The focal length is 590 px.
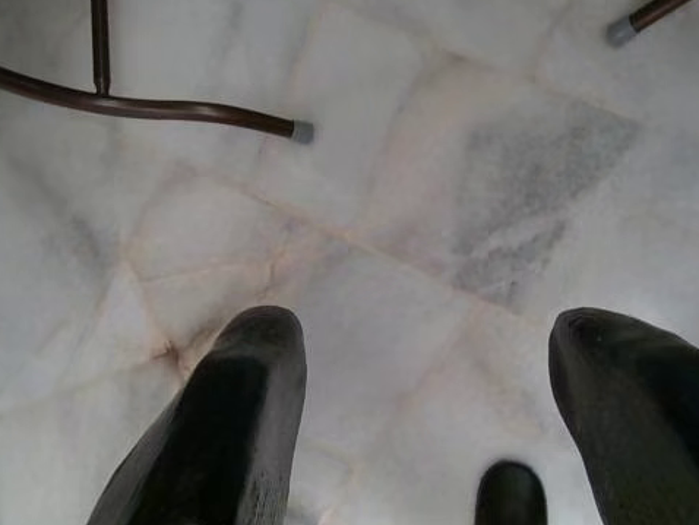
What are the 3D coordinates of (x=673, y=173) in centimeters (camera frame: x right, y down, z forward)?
(34.7, -9.5, 63.4)

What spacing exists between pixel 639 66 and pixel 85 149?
2.312ft

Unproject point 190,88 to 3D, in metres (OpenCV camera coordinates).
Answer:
(-0.210, -0.229, 0.789)

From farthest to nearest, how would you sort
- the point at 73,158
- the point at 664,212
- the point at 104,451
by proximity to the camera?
1. the point at 73,158
2. the point at 104,451
3. the point at 664,212

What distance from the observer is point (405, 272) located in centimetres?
67.6

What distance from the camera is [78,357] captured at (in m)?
0.750

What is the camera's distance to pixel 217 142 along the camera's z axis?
759 mm

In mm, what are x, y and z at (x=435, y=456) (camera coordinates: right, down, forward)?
(93, 211, 630)

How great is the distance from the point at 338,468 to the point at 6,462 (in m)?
0.445

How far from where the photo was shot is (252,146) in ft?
2.445

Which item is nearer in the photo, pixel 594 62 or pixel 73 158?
pixel 594 62

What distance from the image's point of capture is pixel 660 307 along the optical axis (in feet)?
2.008

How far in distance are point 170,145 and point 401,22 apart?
332 mm

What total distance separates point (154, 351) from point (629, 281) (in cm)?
55.4

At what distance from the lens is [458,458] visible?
2.048 feet

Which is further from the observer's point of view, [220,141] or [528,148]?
[220,141]

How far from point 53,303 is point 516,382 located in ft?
1.956

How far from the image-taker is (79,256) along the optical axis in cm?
78.1

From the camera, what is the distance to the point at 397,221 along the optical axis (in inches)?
27.14

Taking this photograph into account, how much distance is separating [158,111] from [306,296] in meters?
0.262

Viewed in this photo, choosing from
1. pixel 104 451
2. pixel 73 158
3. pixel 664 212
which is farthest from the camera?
pixel 73 158

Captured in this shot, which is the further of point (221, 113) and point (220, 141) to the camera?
point (220, 141)

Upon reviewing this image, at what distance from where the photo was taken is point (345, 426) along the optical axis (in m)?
0.656
